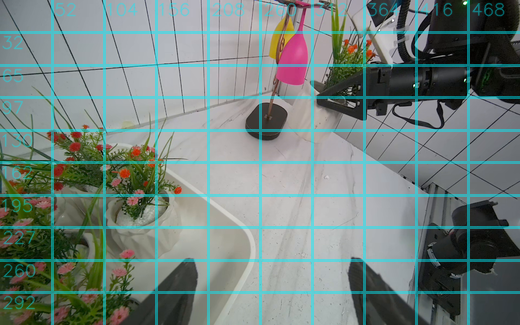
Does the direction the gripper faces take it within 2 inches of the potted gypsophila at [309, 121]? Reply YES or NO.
NO
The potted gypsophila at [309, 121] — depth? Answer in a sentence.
The potted gypsophila at [309, 121] appears at a camera distance of 12.8 inches.
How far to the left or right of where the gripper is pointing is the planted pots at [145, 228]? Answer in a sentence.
The left/right gap between the gripper fingers and the planted pots at [145, 228] measures 6.6 inches left.
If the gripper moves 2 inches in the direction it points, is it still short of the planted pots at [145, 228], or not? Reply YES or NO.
YES
